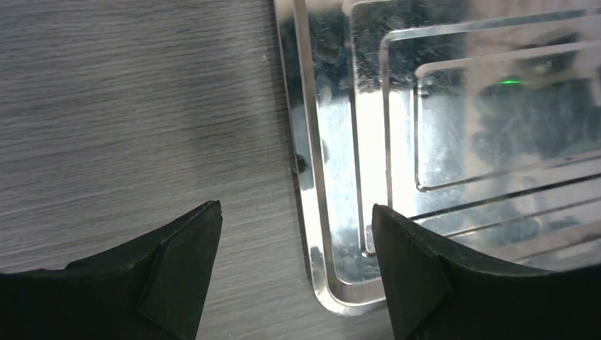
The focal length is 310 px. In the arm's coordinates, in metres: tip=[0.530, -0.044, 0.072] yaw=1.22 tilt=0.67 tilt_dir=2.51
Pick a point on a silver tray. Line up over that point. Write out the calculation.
Silver tray: pixel (443, 88)
Spot straight below the gripper: (280, 182)
Offset right in the picture ≈ 0.108 m
Offset up in the picture ≈ 0.059 m
Picture right, in the arm's axes = (cos(yaw), sin(yaw)) = (cos(1.22), sin(1.22)) = (0.344, 0.939)
Picture up, in the arm's axes = (-sin(yaw), cos(yaw)) = (-0.939, 0.344)
Move = offset right × picture right + offset up × picture up = 0.108 × (0.344, 0.939) + 0.059 × (-0.939, 0.344) = (-0.018, 0.122) m
Goal = tip + move = (0.530, -0.044) + (-0.018, 0.122) = (0.512, 0.078) m
Length of the move = √((-0.018)² + 0.122²) = 0.123 m
Lined up already (within 0.02 m)? 0.123 ≥ 0.02, so no
